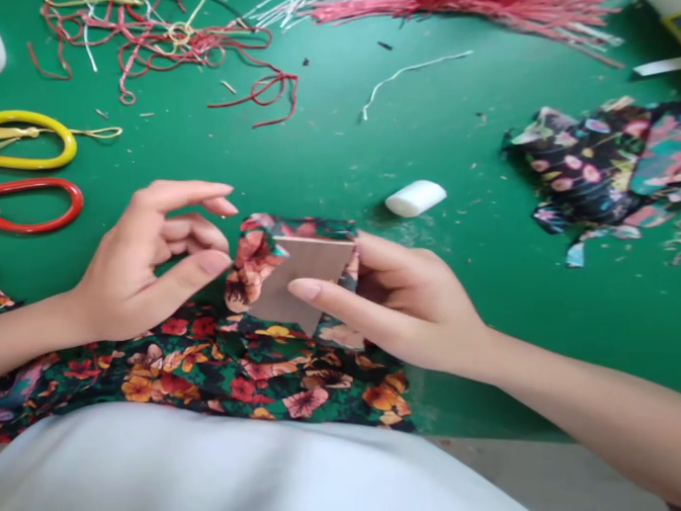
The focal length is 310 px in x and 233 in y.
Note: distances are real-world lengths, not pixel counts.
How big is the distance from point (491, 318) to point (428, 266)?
0.120 meters

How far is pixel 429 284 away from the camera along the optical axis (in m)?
0.182

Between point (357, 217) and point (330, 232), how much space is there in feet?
0.231

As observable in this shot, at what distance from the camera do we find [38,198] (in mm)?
145

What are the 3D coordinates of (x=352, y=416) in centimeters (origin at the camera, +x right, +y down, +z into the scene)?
(0.4, 14.7, 25.9)

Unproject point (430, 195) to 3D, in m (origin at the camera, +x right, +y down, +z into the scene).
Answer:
(0.045, -0.046, 0.223)

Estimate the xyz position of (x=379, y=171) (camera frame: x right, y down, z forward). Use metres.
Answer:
(0.021, -0.069, 0.226)

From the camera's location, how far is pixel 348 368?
0.831ft

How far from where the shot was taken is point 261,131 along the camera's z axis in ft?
0.628

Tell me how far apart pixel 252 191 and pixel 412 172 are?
9.6 centimetres

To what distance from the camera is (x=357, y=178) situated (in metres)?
0.222

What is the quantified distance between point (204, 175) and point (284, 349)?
161 millimetres

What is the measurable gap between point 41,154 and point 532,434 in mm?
435

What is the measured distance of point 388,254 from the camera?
178 millimetres

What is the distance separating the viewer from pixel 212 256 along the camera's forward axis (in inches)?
5.28

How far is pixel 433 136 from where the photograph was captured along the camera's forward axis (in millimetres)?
231

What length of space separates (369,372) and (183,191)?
0.214 metres

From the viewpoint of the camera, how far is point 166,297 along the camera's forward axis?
0.134 meters
